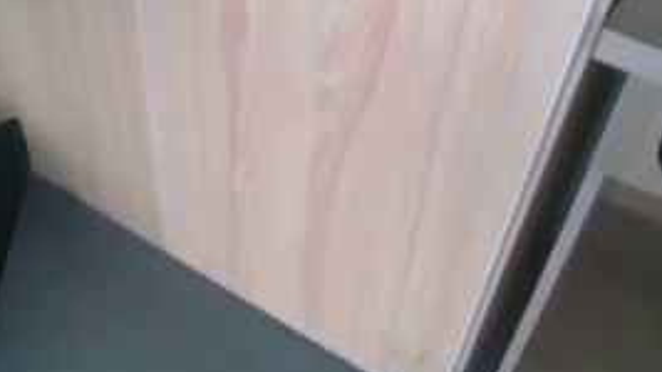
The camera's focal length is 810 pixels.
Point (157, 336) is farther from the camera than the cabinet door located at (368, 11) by 17.7 inches.
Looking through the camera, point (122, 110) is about 38.5 inches away.
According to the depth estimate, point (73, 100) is 40.4 inches from the camera.
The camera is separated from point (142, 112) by 37.8 inches.
